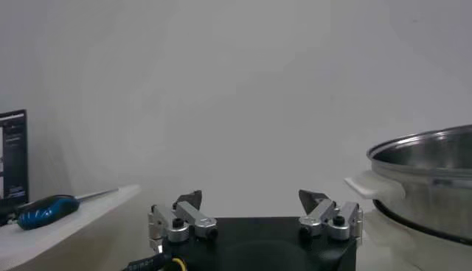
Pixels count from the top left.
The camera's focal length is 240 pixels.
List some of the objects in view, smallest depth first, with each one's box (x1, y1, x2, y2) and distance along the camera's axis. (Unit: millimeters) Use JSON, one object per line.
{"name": "silver metal pot", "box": [346, 125, 472, 243], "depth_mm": 247}
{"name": "blue black screwdriver", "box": [15, 189, 119, 230], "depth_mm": 381}
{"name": "black monitor", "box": [0, 110, 29, 213], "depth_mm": 592}

